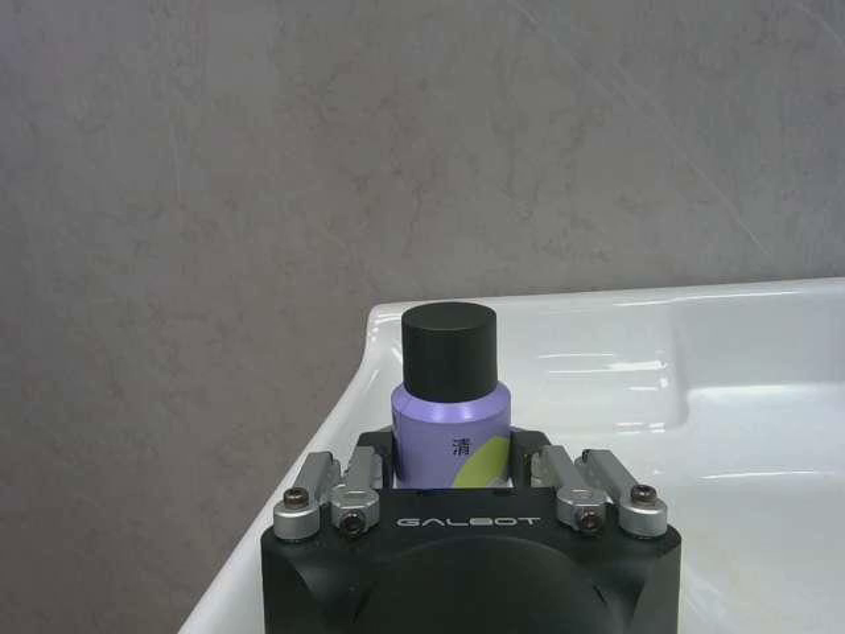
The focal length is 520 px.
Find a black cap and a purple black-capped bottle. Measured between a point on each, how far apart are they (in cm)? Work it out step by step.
Black cap: pixel (446, 336), depth: about 17.9 cm
Purple black-capped bottle: pixel (450, 402), depth: about 18.5 cm
Gap across the image: about 2.4 cm
Depth gap = 18.5 - 17.9 = 0.6 cm
Total distance = sqrt(gap across the image^2 + depth gap^2) = sqrt(2.4^2 + 0.6^2) = 2.5 cm
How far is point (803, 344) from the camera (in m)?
0.339
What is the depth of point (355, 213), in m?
0.395
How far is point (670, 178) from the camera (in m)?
0.352
